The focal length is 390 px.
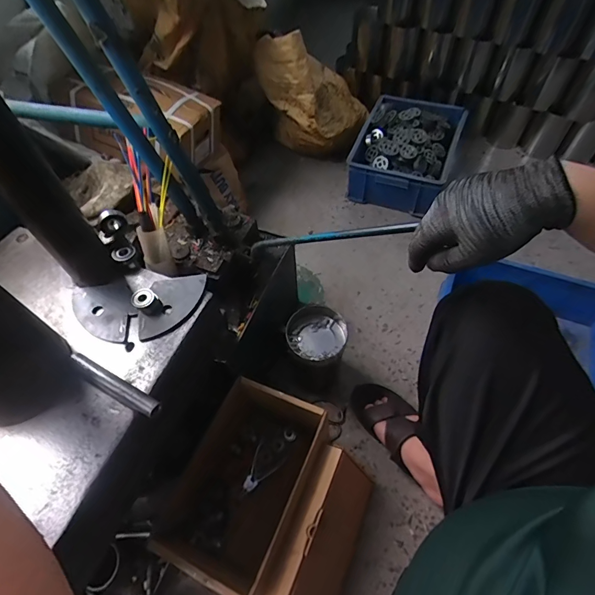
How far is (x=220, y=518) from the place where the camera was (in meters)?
0.774

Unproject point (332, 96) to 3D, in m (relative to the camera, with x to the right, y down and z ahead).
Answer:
(0.125, -0.716, 1.378)

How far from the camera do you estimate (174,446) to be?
2.653ft

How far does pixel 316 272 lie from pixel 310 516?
0.672 metres

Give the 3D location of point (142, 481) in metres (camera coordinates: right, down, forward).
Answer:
(-0.309, 0.365, 0.768)

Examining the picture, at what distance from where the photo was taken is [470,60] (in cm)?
133.9

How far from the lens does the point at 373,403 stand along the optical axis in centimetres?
90.3

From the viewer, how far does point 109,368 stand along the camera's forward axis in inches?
20.32

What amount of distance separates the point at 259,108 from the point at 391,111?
19.41 inches

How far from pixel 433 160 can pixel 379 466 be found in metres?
0.945

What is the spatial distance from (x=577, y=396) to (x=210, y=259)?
0.582m

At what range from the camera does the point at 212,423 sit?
2.754 ft

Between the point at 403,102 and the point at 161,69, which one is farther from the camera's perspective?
the point at 403,102

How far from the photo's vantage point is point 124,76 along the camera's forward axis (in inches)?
18.71

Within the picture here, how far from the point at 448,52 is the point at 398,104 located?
241 millimetres

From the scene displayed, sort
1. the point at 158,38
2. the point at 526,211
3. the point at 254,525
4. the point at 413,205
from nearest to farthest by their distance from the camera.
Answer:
the point at 526,211 → the point at 254,525 → the point at 158,38 → the point at 413,205

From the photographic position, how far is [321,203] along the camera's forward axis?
4.445 ft

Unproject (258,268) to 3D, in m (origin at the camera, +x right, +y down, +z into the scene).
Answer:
(-0.081, -0.061, 0.814)

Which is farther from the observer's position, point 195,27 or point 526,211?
point 195,27

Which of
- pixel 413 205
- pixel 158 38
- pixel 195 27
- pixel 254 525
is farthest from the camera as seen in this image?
pixel 413 205

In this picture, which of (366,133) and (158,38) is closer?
(158,38)

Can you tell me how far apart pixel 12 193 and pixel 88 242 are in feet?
0.380

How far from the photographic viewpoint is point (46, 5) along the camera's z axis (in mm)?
441
